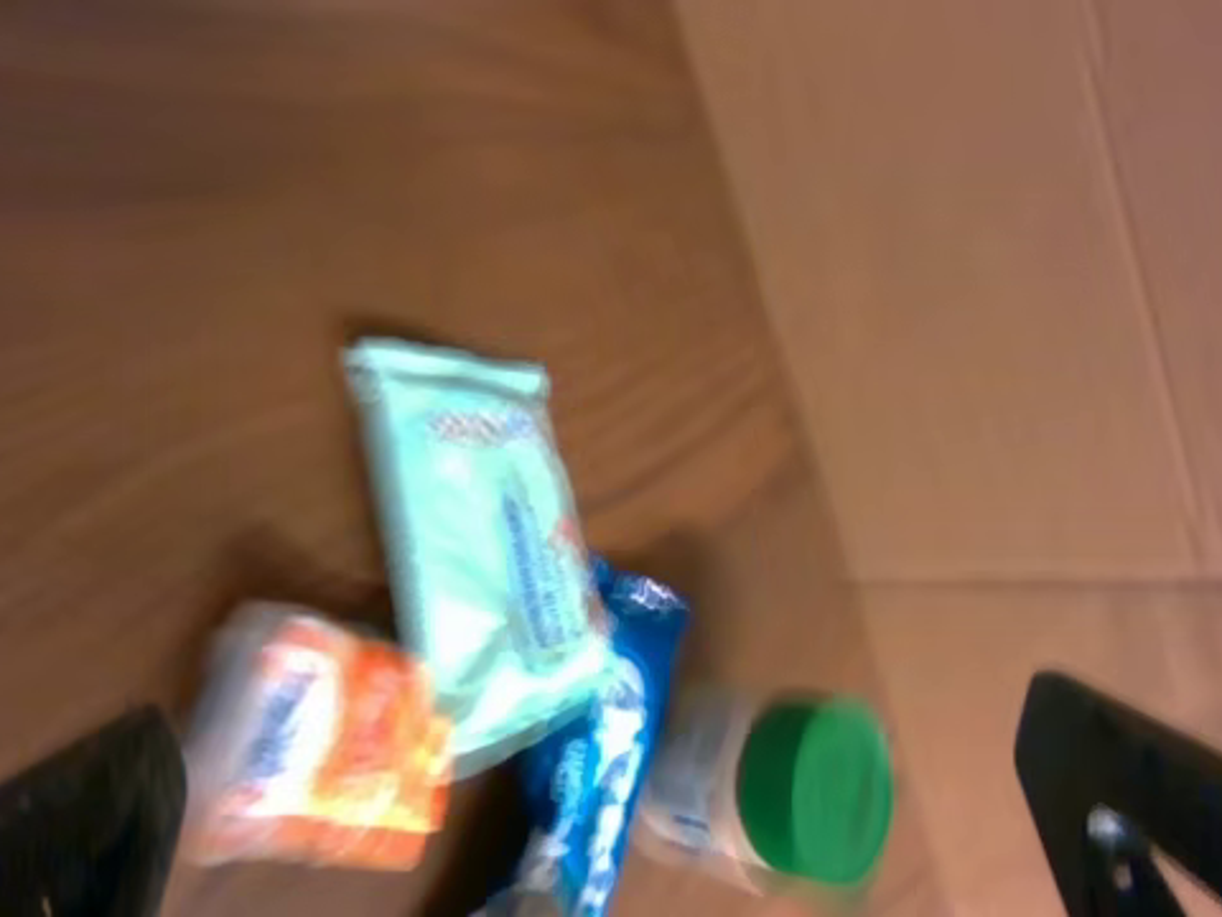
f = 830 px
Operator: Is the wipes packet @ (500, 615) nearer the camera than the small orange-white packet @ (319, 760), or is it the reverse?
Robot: the small orange-white packet
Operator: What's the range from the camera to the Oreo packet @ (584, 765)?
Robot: 28.5 centimetres
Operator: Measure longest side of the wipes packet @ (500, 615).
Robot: 14.2 centimetres
